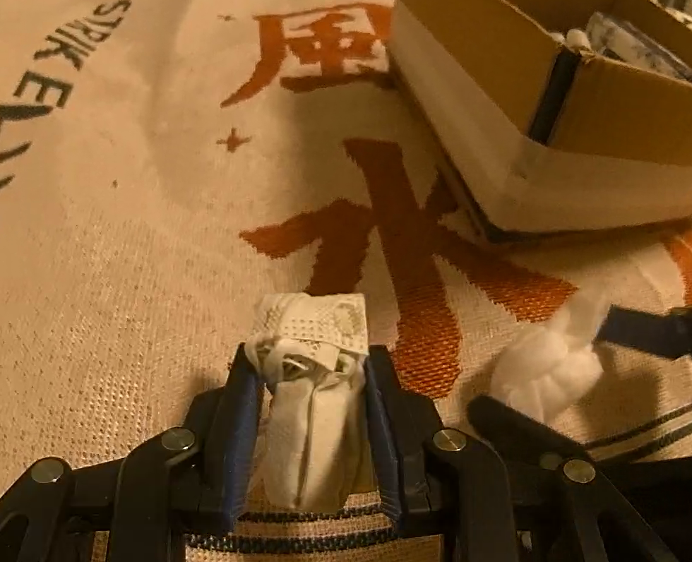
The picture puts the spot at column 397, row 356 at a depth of one hundred eighty millimetres.
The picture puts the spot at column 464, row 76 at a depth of one hundred eighty-two millimetres.
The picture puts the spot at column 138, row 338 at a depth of one hundred forty-five millimetres.
